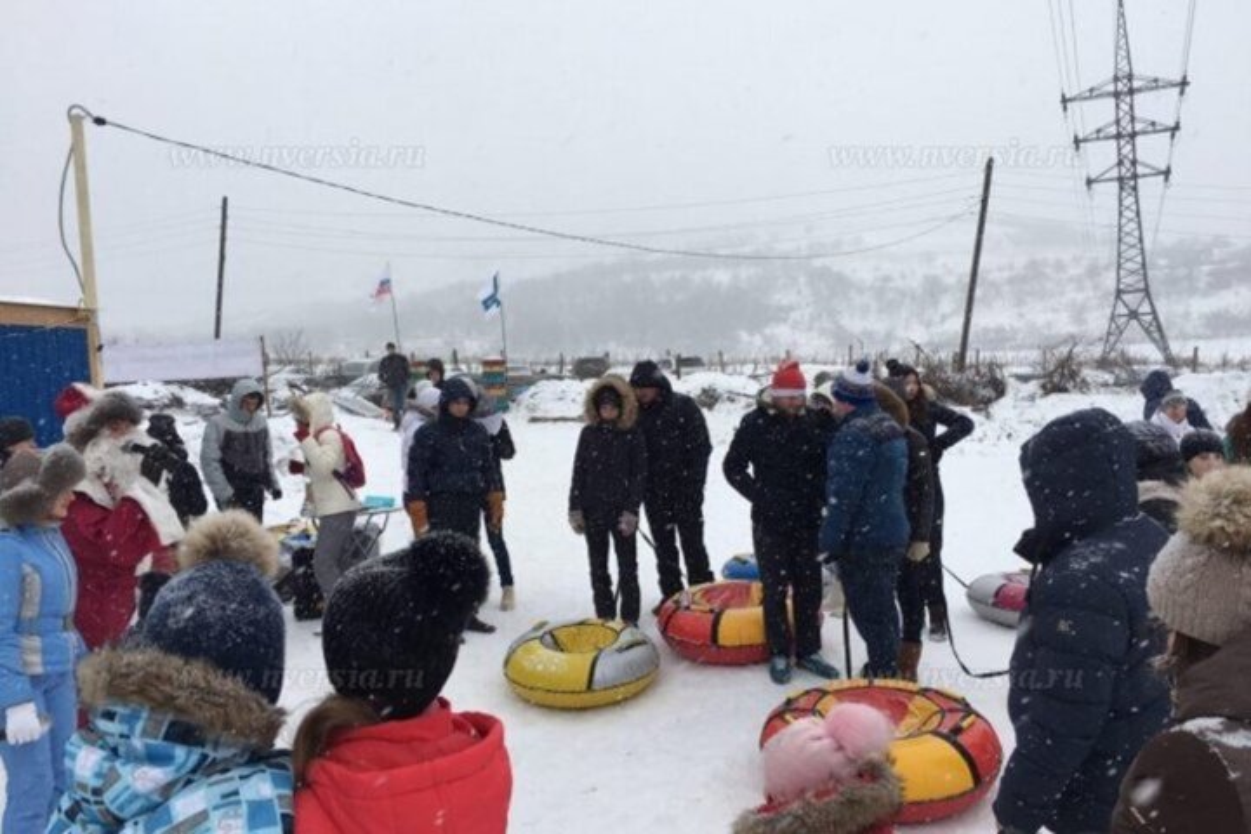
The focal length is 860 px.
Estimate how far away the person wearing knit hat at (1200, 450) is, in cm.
443.4
